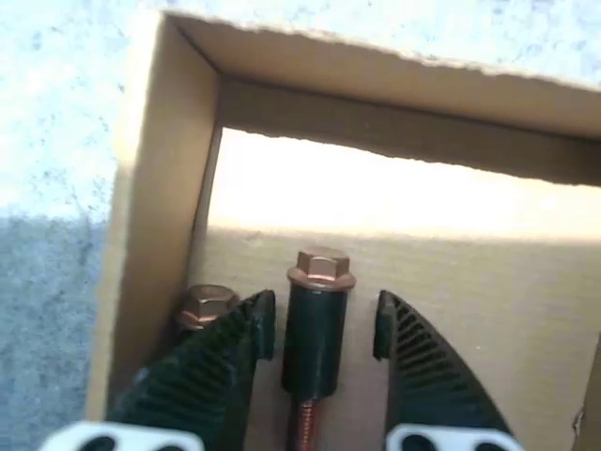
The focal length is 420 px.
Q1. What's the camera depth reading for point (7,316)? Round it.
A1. Approx. 0.14 m

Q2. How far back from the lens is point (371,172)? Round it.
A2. Approx. 0.14 m

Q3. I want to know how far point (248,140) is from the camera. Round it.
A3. Approx. 0.14 m

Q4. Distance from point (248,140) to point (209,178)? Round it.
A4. Approx. 0.02 m

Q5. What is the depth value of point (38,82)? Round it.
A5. Approx. 0.13 m

